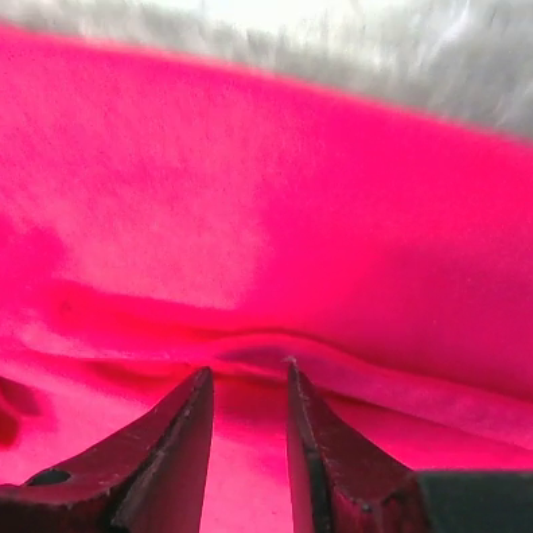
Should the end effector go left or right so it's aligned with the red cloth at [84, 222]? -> Left
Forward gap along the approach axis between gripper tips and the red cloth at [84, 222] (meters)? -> Approximately 0.033 meters
